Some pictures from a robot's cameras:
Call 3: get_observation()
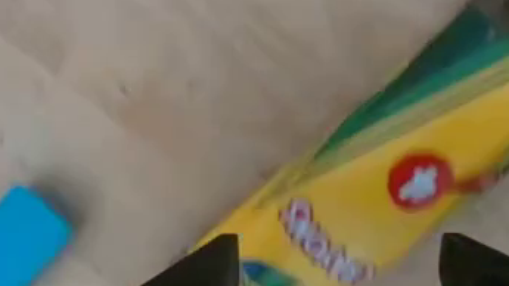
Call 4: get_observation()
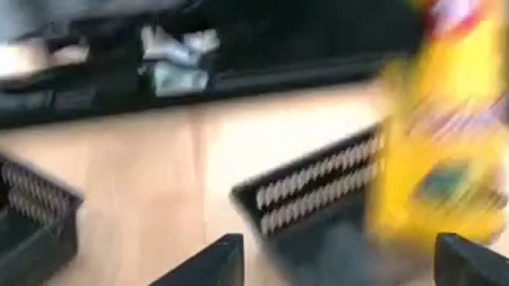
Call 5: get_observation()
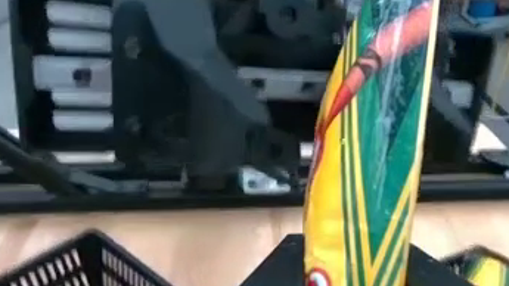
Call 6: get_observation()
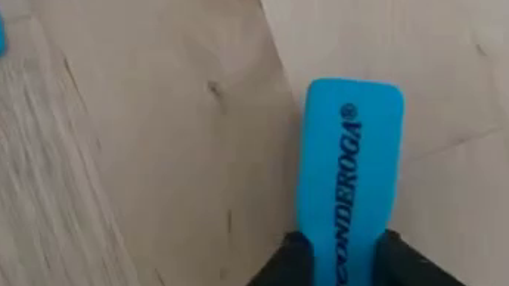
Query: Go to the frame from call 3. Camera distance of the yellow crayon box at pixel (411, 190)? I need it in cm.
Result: About 10.9 cm from the camera.
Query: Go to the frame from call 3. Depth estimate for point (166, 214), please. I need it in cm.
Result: I'd estimate 14.3 cm.
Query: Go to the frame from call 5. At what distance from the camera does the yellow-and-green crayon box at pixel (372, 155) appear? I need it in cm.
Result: Somewhere near 8.2 cm.
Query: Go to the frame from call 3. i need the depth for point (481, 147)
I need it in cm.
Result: Point (481, 147) sits about 10.4 cm away.
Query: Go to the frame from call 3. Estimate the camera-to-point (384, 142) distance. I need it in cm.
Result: 10.9 cm or so.
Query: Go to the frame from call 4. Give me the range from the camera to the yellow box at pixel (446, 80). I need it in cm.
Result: 12.6 cm from the camera.
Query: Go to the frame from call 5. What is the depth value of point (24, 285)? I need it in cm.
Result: Maybe 36.1 cm.
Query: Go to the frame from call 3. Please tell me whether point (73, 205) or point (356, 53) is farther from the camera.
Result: I think point (73, 205).
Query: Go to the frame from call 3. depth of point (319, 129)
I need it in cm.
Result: Looks like 12.9 cm.
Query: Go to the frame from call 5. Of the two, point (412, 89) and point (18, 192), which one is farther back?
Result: Point (18, 192) lies farther out.
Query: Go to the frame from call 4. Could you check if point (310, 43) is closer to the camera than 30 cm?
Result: Yes.
